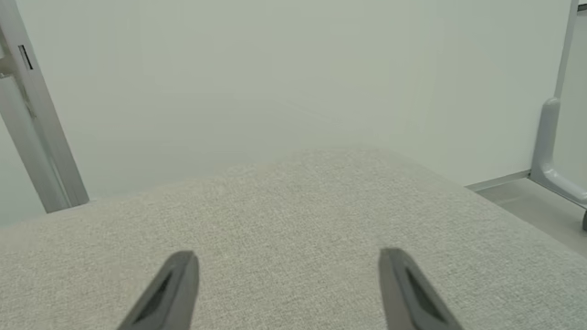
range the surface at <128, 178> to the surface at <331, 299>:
58.7 centimeters
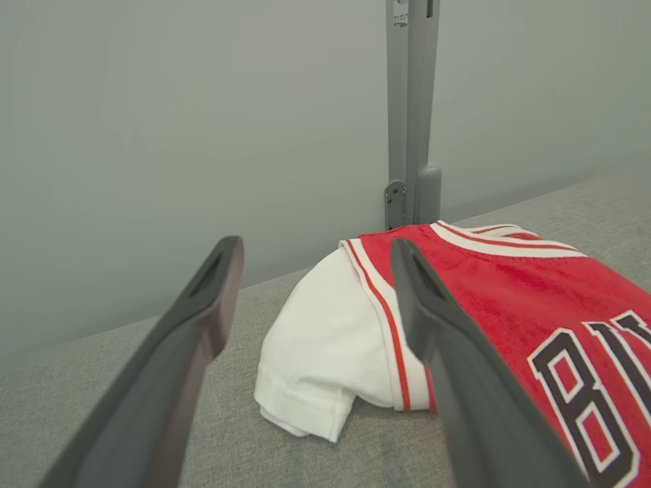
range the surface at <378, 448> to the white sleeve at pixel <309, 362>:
5.6 centimeters
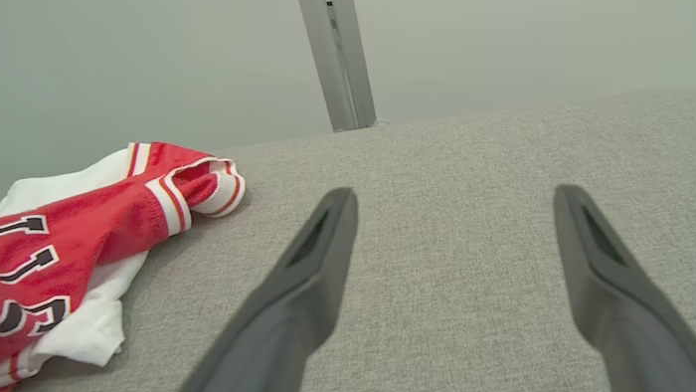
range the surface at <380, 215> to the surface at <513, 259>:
9.9 centimeters
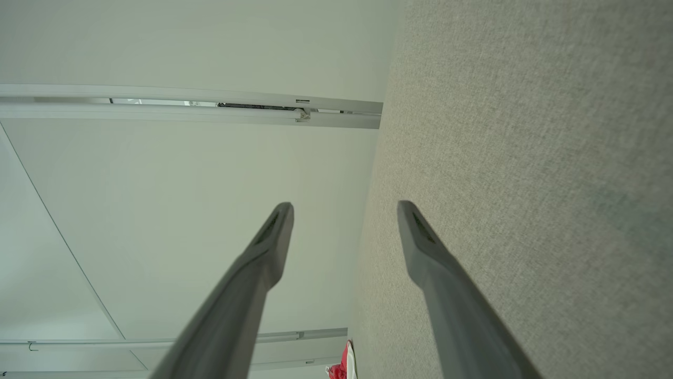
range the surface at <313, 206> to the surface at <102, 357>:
124.9 centimeters
